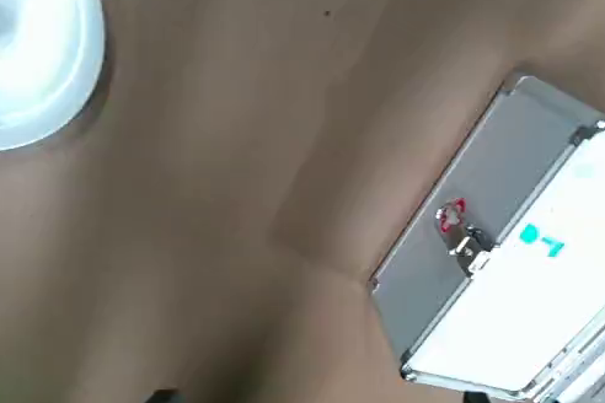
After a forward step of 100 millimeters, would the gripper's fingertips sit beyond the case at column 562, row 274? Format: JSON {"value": false}
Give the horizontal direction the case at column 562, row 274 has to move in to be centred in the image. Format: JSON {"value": "left"}
